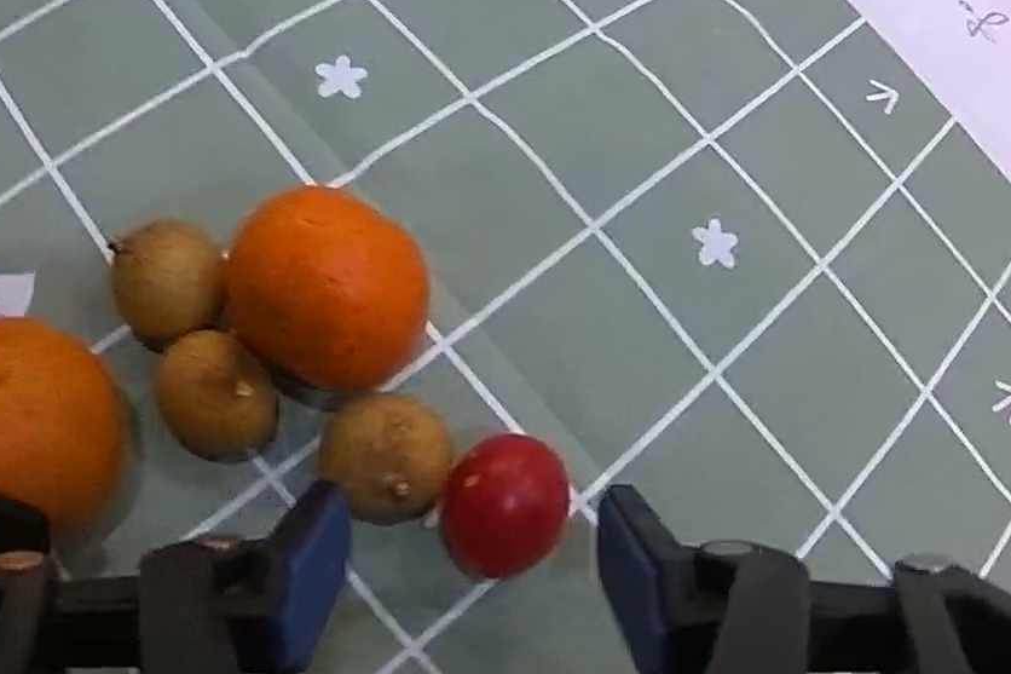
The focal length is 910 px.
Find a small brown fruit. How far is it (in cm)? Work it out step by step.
Pixel: (217, 399)
Opposite edges: (167, 350), (263, 446)
Span in pixels = √((263 − 167)² + (446 − 350)²) = 136 px
Actual span ≈ 2.8 cm
Depth = focal length × actual span ÷ span in pixels = 910 × 2.8 ÷ 136 = 18.7 cm
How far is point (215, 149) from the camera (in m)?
0.215
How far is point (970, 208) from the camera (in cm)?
26.5
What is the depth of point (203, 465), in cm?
18.6
